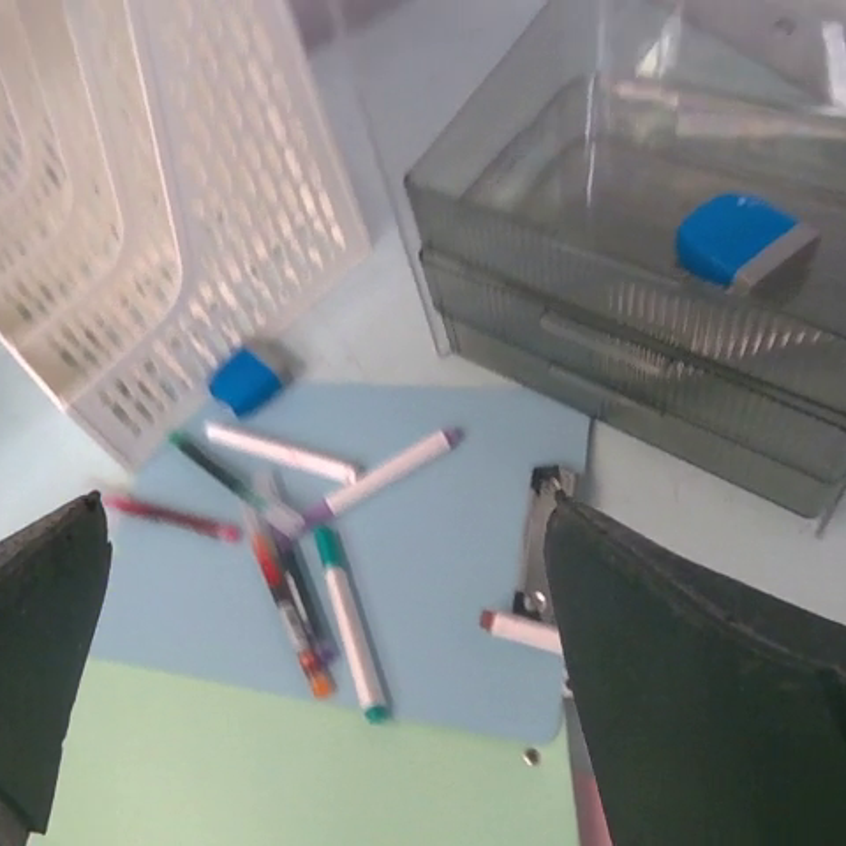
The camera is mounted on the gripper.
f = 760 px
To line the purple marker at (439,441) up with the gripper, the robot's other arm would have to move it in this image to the left.
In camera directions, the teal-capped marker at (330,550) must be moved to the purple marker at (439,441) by 0.069 m to the right, 0.066 m up and 0.019 m forward.
